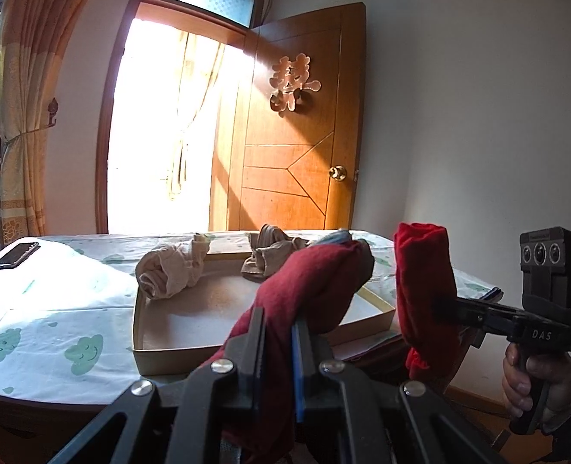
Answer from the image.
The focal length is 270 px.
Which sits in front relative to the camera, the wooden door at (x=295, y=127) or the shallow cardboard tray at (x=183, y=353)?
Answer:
shallow cardboard tray
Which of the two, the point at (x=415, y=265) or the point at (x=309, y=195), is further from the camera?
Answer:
point at (x=309, y=195)
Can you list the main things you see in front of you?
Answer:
Bed, shallow tray, rolled cloths, red fabric, door, curtains, grippers.
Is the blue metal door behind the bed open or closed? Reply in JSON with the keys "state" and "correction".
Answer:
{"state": "open", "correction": "The door is brown wood, not blue metal."}
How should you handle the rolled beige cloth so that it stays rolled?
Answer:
Grip it gently around the middle.
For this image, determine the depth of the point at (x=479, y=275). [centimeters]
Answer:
87.3
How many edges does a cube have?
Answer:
A cube has 12 edges.
